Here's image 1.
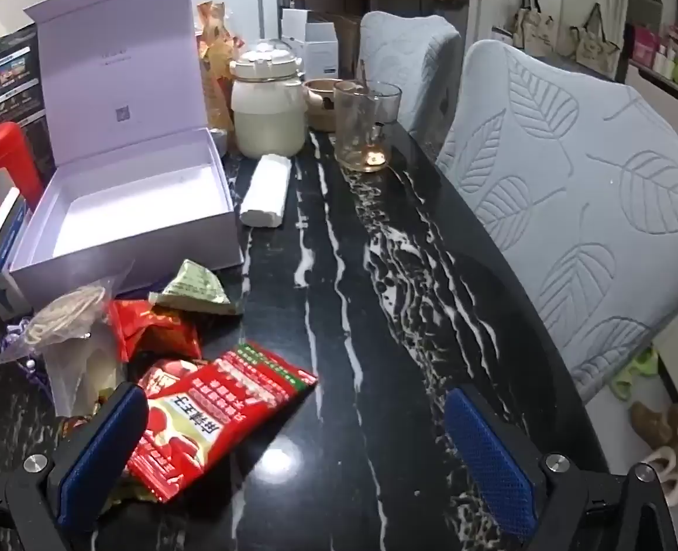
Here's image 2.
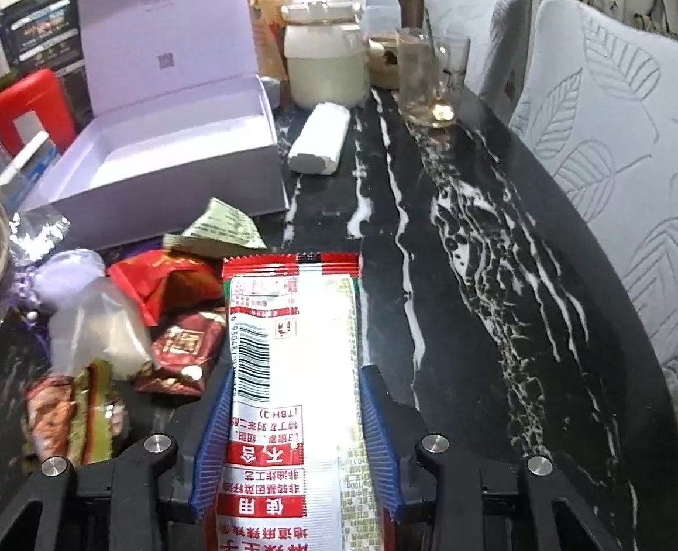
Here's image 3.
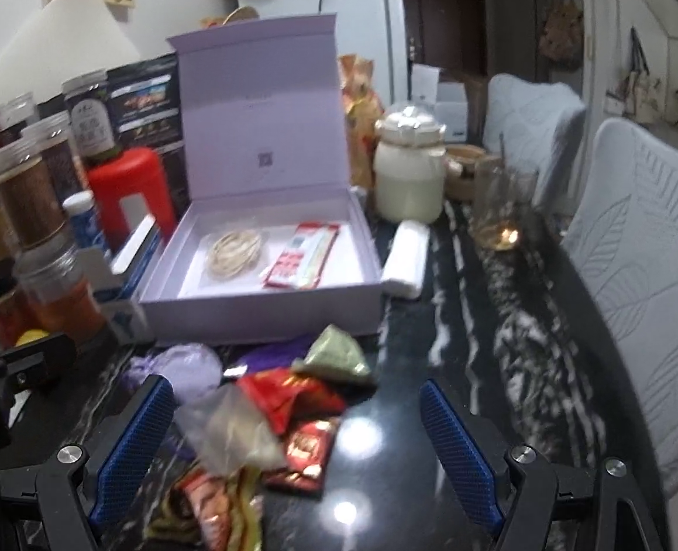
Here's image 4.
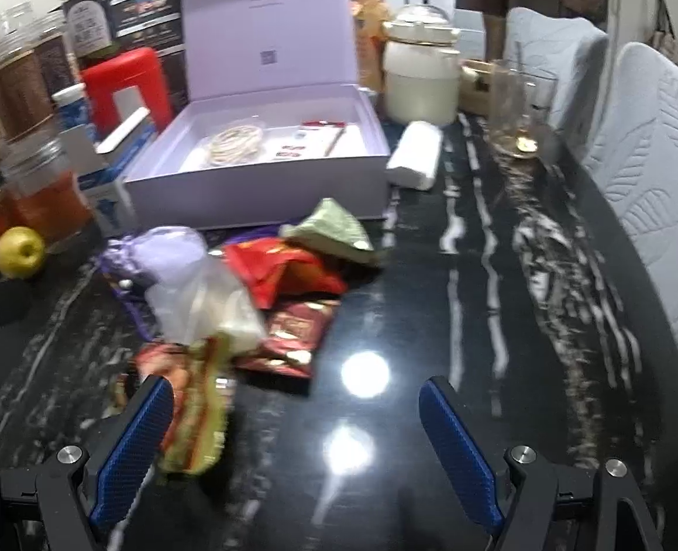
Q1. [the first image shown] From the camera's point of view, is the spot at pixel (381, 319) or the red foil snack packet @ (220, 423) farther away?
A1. spot at pixel (381, 319)

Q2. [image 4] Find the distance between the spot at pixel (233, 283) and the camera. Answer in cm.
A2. 19.7

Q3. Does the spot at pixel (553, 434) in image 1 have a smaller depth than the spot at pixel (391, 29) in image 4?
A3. Yes.

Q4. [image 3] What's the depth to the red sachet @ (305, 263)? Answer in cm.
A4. 41.0

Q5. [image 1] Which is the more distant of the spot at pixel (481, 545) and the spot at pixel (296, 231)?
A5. spot at pixel (296, 231)

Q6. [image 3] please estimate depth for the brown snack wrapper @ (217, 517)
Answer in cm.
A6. 15.0

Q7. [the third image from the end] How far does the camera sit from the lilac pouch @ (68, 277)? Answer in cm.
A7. 19.6

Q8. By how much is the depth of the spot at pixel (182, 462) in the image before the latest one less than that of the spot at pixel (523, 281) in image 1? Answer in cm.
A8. 16.2

